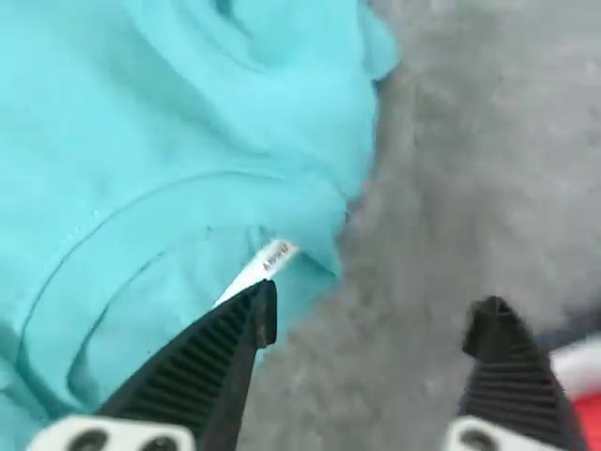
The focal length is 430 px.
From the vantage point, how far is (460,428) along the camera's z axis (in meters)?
0.072

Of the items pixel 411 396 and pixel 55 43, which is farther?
pixel 411 396

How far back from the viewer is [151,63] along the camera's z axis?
147mm

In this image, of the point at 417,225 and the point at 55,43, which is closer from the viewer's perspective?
the point at 55,43

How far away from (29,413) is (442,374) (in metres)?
0.162

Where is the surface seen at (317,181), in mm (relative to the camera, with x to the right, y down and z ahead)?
(8, -15, 160)

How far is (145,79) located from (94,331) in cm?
9.0

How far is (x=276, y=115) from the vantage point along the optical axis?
15.4 centimetres

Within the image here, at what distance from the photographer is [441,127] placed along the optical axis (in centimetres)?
16.9

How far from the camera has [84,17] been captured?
13.8cm

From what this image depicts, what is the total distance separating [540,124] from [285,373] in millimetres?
147

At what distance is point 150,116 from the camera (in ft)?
0.486

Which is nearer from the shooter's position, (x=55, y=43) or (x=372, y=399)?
(x=55, y=43)

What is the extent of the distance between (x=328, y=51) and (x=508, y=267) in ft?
0.388

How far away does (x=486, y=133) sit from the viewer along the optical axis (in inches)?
6.85

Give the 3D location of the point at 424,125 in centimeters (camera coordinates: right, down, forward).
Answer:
(5.1, -3.8, 16.8)

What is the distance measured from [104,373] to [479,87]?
0.588 feet

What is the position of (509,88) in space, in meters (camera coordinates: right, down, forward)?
(0.086, -0.054, 0.173)

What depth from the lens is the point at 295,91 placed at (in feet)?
0.503

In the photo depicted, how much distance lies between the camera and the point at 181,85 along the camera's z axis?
5.89 inches

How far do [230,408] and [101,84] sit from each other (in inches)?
4.41
